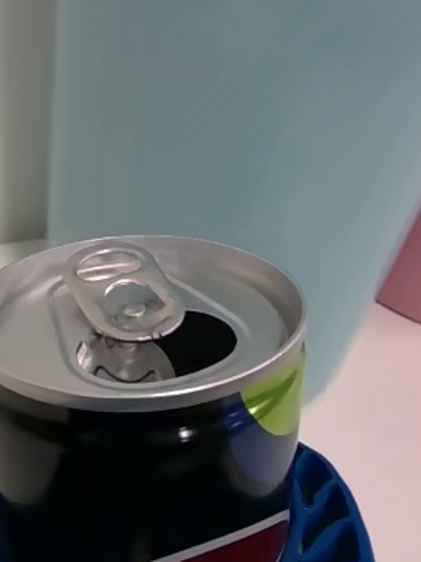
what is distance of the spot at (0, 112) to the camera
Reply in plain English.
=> The camera's distance to the spot at (0, 112) comes out to 10.8 in.
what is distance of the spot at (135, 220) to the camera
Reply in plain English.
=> The camera's distance to the spot at (135, 220) comes out to 8.0 in.
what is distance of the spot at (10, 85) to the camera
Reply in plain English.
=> The camera's distance to the spot at (10, 85) comes out to 10.6 in.
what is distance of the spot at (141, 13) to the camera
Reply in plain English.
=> The camera's distance to the spot at (141, 13) comes out to 6.5 in.
